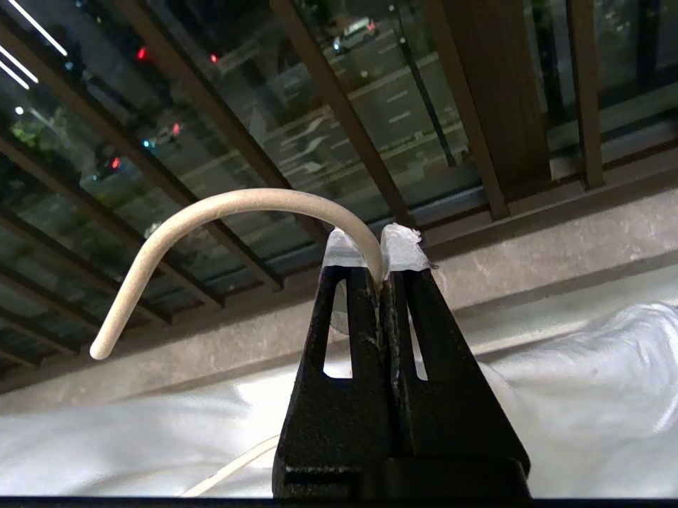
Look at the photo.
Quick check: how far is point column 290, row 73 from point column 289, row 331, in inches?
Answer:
18
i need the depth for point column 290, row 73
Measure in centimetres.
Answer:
53
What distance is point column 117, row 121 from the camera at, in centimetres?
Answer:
59
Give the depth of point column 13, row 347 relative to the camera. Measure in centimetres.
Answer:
106
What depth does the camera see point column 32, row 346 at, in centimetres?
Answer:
106
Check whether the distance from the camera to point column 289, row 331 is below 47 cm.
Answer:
no
